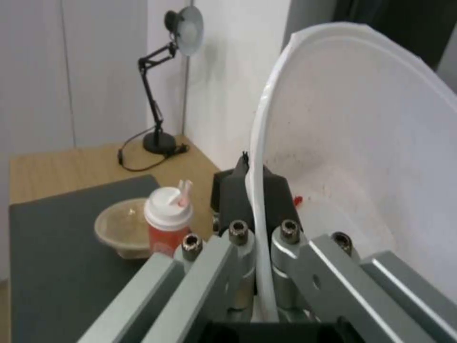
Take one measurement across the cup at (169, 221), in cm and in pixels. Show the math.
Physical span: about 8.0 cm
Edges: (148, 225), (192, 217)
Span in pixels = sqrt((192 - 148)^2 + (225 - 217)^2) = 45 px
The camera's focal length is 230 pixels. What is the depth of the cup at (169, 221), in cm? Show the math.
Depth = focal length * physical span / span in pixels = 230 * 8.0 / 45 = 40.9 cm
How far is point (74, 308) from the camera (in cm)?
46.5
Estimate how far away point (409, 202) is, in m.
0.184
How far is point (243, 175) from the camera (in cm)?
12.9
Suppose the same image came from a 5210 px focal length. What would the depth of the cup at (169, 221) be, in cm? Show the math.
Depth = focal length * physical span / span in pixels = 5210 * 8.0 / 45 = 926.2 cm
